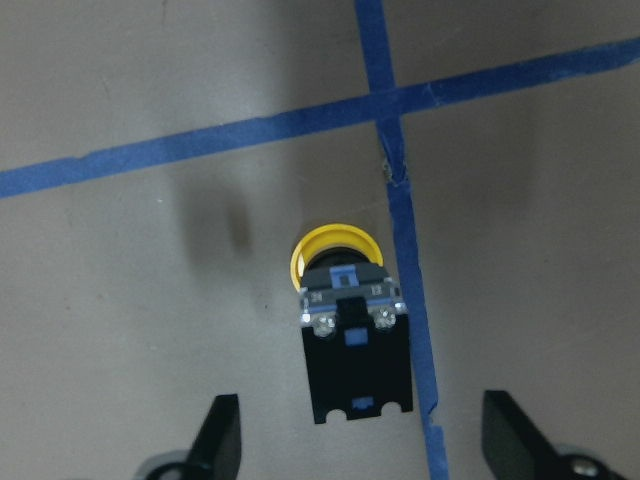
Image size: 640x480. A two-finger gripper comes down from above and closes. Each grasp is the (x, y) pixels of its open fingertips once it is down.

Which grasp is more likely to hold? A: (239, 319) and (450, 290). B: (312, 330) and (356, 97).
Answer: A

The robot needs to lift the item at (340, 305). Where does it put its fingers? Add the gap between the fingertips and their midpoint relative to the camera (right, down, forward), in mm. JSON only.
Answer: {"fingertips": [[269, 327], [423, 308]], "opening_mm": 52, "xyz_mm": [8, 26, 157]}

